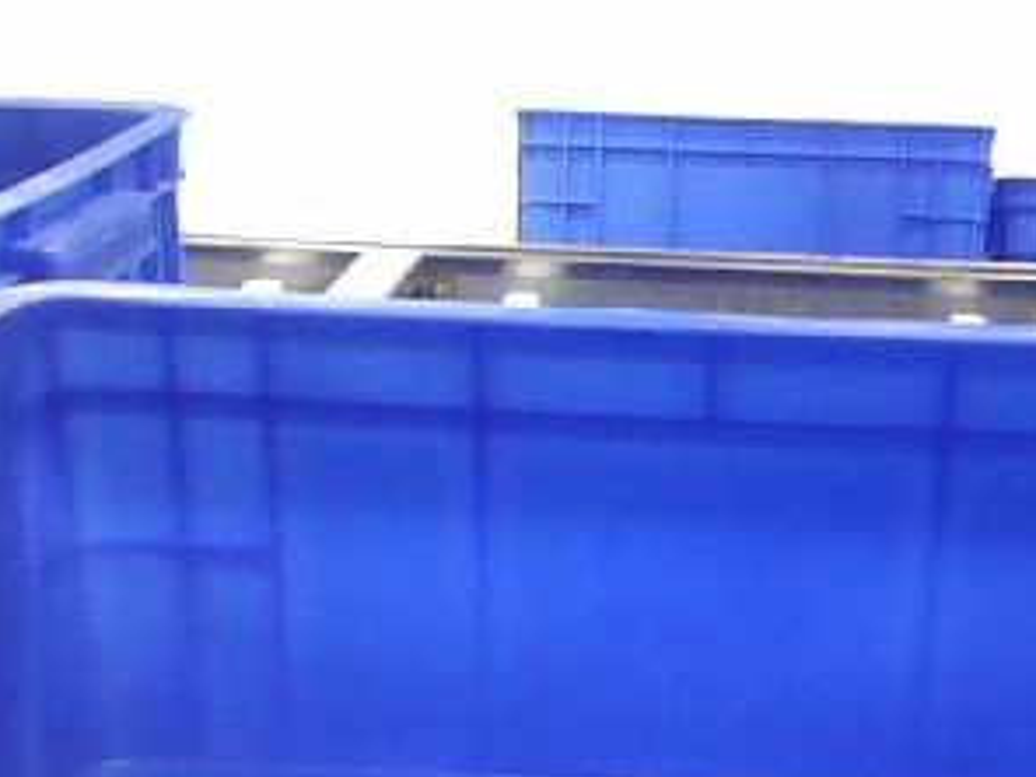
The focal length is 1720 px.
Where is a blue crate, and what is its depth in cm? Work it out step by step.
Pixel: (610, 180)
Edge pixels: (524, 176), (989, 194)
Size in the image = √((989 - 524)² + (194 - 176)²) = 465 px
Real size ≈ 41.5 cm
Distance from the camera = focal length × real size / size in the image = 1720 × 41.5 / 465 = 153.5 cm
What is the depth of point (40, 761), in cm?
53.2
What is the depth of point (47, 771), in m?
0.54
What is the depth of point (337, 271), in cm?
118.5
